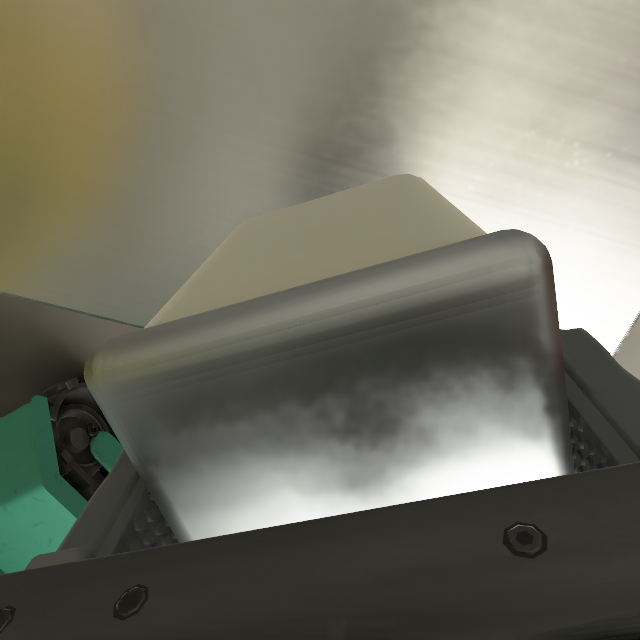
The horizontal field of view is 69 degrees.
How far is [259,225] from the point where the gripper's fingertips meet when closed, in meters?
0.061

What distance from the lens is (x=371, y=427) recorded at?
0.091 m

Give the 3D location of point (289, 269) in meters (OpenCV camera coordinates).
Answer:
(-0.007, -0.012, 0.106)

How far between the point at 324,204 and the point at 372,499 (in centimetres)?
10.8

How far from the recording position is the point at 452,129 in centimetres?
26.5

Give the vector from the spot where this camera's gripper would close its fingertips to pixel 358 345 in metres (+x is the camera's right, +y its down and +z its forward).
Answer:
(-0.003, -0.008, -0.069)

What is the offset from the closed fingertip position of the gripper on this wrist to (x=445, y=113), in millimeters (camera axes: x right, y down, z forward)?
(61, -129, 109)

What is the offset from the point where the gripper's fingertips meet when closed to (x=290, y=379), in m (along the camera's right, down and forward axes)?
(-0.016, -0.001, -0.065)

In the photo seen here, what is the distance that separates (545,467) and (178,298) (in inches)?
3.52

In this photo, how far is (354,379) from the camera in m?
0.086

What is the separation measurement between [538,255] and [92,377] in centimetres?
8.4

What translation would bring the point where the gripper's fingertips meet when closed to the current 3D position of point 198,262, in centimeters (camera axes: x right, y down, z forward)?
(-9.1, -5.1, 15.5)

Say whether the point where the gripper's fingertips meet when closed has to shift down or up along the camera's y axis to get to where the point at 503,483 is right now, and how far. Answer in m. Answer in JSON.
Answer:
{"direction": "down", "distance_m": 0.021}

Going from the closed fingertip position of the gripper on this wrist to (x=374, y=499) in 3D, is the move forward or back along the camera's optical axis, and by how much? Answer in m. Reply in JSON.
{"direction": "back", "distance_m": 0.054}

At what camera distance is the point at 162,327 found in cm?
9.2

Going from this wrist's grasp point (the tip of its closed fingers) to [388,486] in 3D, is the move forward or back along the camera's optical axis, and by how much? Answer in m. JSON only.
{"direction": "back", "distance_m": 0.055}

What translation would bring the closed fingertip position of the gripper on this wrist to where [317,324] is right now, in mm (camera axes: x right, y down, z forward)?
(-11, -12, -70)

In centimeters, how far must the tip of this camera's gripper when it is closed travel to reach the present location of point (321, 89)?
17.8

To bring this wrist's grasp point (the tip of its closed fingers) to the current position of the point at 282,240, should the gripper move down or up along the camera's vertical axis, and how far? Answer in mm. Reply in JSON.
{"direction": "up", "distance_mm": 36}

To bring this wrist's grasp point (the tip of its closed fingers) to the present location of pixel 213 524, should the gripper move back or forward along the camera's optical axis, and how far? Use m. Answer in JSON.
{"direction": "back", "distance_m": 0.049}
